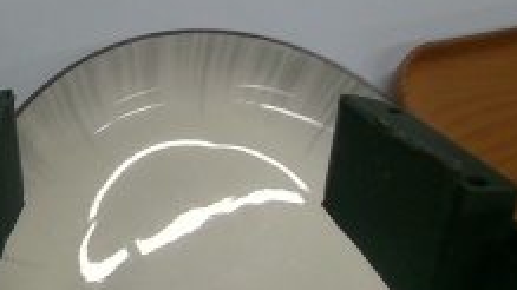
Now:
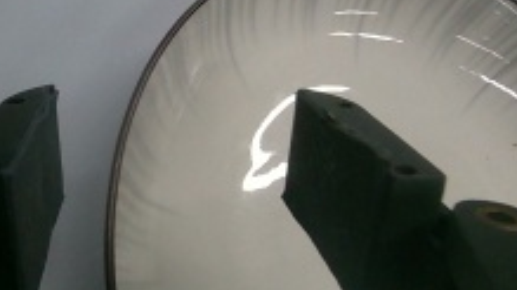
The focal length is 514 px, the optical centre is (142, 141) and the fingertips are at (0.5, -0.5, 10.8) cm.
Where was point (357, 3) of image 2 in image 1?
[194, 75]
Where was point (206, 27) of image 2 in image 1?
[50, 105]
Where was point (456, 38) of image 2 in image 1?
[287, 95]
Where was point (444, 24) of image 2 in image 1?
[275, 84]
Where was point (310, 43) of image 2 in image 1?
[158, 110]
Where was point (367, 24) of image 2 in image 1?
[208, 91]
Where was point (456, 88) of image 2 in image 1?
[296, 134]
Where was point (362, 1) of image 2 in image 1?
[198, 73]
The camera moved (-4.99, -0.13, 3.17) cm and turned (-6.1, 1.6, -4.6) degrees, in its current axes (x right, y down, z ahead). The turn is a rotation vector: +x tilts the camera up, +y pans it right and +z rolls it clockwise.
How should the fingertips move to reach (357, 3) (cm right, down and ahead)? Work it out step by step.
Same point in image 1: (194, 75)
Lens distortion: small
With the camera's turn undone = (194, 75) rotated by (6.1, -1.6, 4.6) degrees = (188, 23)
Shift in x = 188 − 357 = -169 px
Pixels from centre = 188 − 142 = 46 px
Depth = (focal length × move right − pixels from centre × move ahead) ÷ shift = (514 × (-4.99) − 46 × 3.17) ÷ (-169) = (-2564.86 − 145.82) ÷ (-169) = -2710.68 ÷ (-169) = 16.0 cm
Right of the camera = (x − centre x) × depth ÷ focal length = (357 − 142) × 16.0 ÷ 514 = 6.7 cm
Down from the camera = (y − centre y) × depth ÷ focal length = (3 − 141) × 16.0 ÷ 514 = -4.3 cm
From the fingertips = (right, down, depth) − fingertips = (6.7, -4.3, 16.0) − (0.5, -0.5, 10.8) = (6.2, -3.8, 5.2) cm
Between the fingers? no
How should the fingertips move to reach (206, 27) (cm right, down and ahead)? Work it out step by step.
Same point in image 1: (50, 105)
Lens distortion: small
With the camera's turn undone = (50, 105) rotated by (6.1, -1.6, 4.6) degrees = (39, 41)
Shift in x = 39 − 206 = -167 px
Pixels from centre = 39 − 142 = -103 px
Depth = (focal length × move right − pixels from centre × move ahead) ÷ shift = (514 × (-4.99) − (-103) × 3.17) ÷ (-167) = (-2564.86 − (-326.51)) ÷ (-167) = -2238.35 ÷ (-167) = 13.4 cm
Right of the camera = (x − centre x) × depth ÷ focal length = (206 − 142) × 13.4 ÷ 514 = 1.7 cm
Down from the camera = (y − centre y) × depth ÷ focal length = (27 − 141) × 13.4 ÷ 514 = -3.0 cm
From the fingertips = (right, down, depth) − fingertips = (1.7, -3.0, 13.4) − (0.5, -0.5, 10.8) = (1.2, -2.5, 2.6) cm
Between the fingers? no
